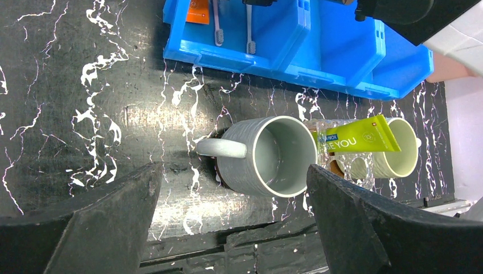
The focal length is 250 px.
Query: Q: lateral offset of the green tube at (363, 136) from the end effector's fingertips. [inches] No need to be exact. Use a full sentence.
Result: The lateral move that lines the hand up with the green tube at (363, 136) is 6 inches right.
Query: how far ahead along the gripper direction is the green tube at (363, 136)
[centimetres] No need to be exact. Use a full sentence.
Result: Measured along the approach axis, the fingertips are short of the green tube at (363, 136) by 10 centimetres.
